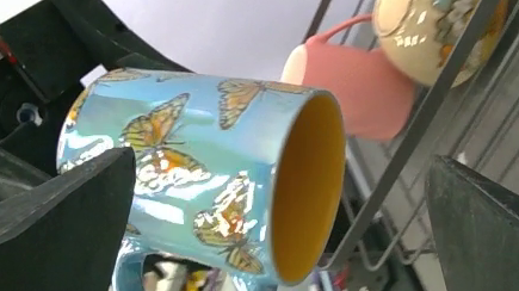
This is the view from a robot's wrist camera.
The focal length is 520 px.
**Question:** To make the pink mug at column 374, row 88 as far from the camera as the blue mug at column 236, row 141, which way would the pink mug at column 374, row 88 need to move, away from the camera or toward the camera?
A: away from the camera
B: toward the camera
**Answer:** B

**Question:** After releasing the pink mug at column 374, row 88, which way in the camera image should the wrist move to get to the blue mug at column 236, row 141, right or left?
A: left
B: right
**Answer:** A

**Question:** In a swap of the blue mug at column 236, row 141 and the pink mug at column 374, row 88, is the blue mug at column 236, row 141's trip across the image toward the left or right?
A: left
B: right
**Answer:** B

